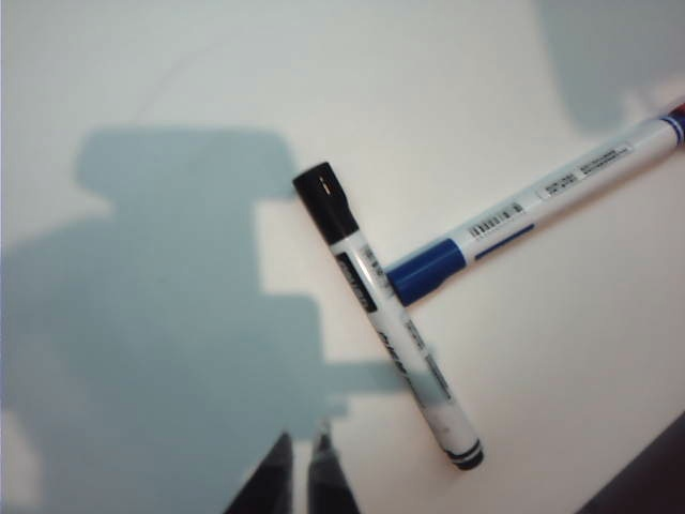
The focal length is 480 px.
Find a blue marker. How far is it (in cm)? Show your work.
Location: (420, 273)
Edge pixels: (532, 184), (551, 217)
Size in pixels = √((551 - 532)² + (217 - 184)²) = 38 px
True size ≈ 1.6 cm
Distance = focal length · true size / size in pixels = 480 · 1.6 / 38 = 20.2 cm
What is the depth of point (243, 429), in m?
0.210
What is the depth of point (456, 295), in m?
0.216
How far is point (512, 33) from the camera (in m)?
0.213
